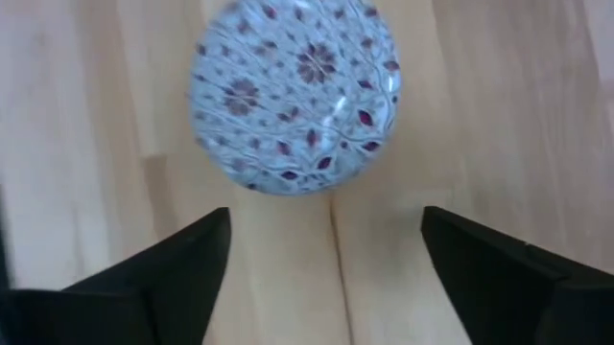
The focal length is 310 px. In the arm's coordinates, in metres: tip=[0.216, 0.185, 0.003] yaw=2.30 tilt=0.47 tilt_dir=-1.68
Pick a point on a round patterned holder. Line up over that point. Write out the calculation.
Round patterned holder: at (297, 73)
Spot straight below the gripper: (341, 220)
Error right in the image ≈ -0.003 m
Error up in the image ≈ 0.044 m
Image right, in the arm's axes = (cos(yaw), sin(yaw)) = (cos(2.30), sin(2.30)) = (-0.666, 0.746)
Image up, in the arm's axes = (-sin(yaw), cos(yaw)) = (-0.746, -0.666)
Move = error right * image right + error up * image up = -0.003 * (-0.666, 0.746) + 0.044 * (-0.746, -0.666) = (-0.031, -0.032) m
New position = tip + move = (0.216, 0.185) + (-0.031, -0.032) = (0.185, 0.153) m
Distance to move = sqrt((-0.031)^2 + (-0.032)^2) = 0.045 m
Already lined up (within 0.02 m)? 0.045 >= 0.02, so no
